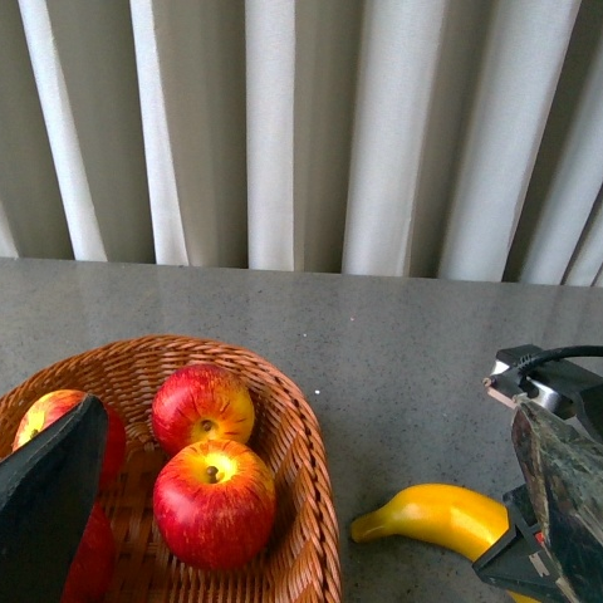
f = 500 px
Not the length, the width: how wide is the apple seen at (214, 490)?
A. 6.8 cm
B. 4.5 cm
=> A.
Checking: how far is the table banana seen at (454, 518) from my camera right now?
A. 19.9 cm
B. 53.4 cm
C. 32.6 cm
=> C.
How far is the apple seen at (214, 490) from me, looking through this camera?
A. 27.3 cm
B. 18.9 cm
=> A.
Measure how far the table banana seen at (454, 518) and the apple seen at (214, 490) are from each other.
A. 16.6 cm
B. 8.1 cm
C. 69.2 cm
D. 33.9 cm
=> A.
